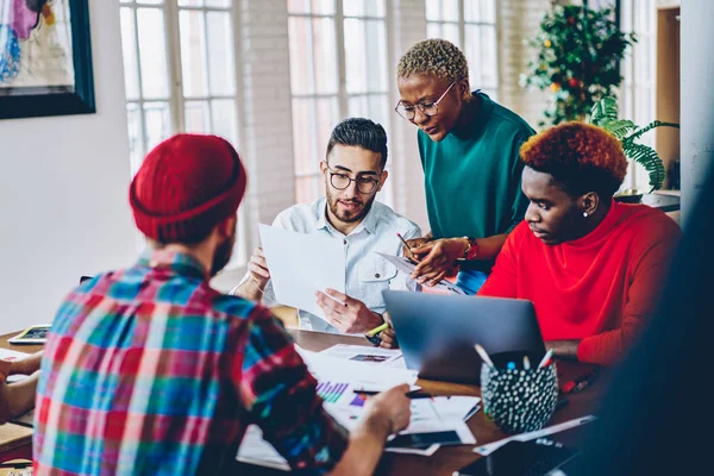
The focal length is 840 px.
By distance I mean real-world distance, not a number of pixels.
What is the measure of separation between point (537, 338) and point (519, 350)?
0.15 ft

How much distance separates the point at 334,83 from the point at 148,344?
5.15 meters

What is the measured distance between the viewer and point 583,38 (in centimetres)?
686

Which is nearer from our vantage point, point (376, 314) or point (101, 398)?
point (101, 398)

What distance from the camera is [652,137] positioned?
25.7 feet

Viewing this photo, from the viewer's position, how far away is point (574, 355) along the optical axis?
1.90 meters

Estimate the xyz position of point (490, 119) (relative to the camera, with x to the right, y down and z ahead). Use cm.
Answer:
(43, -38, 270)

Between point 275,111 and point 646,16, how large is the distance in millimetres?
4336

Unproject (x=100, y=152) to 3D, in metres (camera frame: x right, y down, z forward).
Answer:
(-1.28, -0.43, 4.20)

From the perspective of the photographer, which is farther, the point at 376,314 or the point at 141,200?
the point at 376,314

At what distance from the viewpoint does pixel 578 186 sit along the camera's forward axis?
2.08 meters

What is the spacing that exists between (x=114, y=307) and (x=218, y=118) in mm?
4230

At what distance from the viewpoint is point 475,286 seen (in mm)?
2738

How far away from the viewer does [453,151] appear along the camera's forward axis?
2781mm

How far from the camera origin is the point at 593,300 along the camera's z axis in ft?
6.91

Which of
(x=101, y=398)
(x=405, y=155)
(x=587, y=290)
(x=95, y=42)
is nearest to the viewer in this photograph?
(x=101, y=398)

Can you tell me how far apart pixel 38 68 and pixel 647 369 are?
4.03m

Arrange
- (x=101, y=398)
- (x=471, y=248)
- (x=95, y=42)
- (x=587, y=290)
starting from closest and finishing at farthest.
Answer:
1. (x=101, y=398)
2. (x=587, y=290)
3. (x=471, y=248)
4. (x=95, y=42)

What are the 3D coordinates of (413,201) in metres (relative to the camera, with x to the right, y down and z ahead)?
(0.45, -0.29, 6.69)

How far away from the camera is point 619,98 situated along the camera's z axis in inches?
315

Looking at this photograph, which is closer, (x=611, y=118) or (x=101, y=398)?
(x=101, y=398)

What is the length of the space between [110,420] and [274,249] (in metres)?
1.22

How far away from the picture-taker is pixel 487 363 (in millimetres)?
1544
